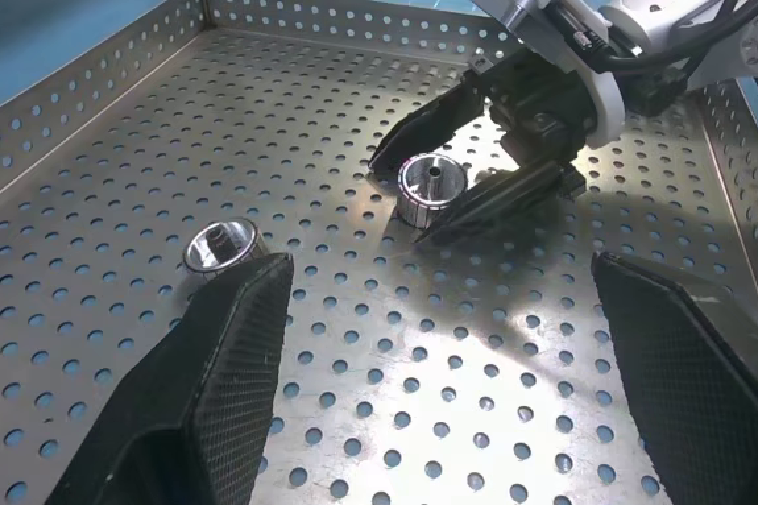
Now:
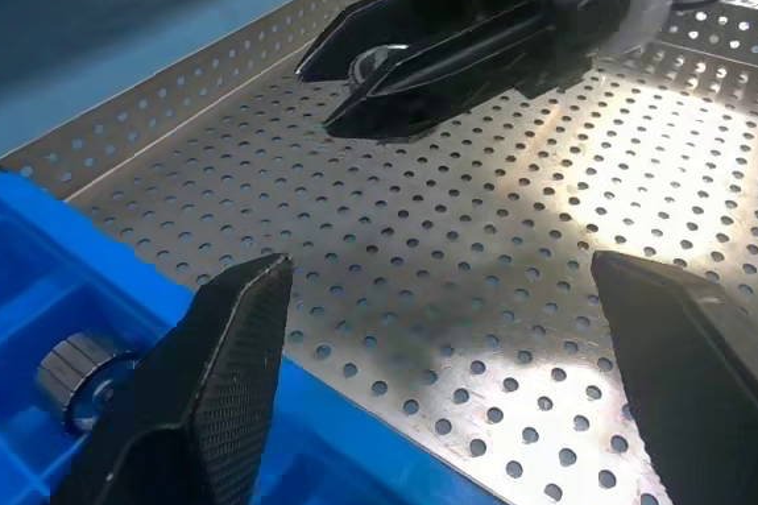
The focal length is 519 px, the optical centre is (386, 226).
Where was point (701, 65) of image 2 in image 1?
hidden
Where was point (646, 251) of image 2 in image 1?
[534, 321]
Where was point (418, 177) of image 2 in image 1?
hidden
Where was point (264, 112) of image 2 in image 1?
[36, 227]
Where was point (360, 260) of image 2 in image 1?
hidden
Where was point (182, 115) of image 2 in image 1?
out of view
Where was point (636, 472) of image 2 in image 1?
out of view
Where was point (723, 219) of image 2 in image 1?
hidden
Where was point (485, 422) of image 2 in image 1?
out of view
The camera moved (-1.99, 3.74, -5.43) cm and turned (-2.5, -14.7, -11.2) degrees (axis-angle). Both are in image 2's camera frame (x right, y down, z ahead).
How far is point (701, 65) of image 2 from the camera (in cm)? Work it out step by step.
Match in image 1: hidden, so can't triangulate
Estimated depth ≈ 38.3 cm
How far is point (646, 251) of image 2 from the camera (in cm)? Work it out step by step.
Match in image 1: (534, 321)
Lens distortion: small
Corrected for the turn = (534, 321) rotated by (2.5, 14.7, 11.2) degrees = (668, 350)
Disparity in y = 350 - 251 = 99 px
Pixels from centre = 350 - 226 = 124 px
Depth = (focal length × move down - pixels from centre × move ahead) / disparity = (519 × 3.74 - 124 × (-5.43)) / 99 = (1941.06 - (-673.32)) / 99 = 2614.38 / 99 = 26.4 cm
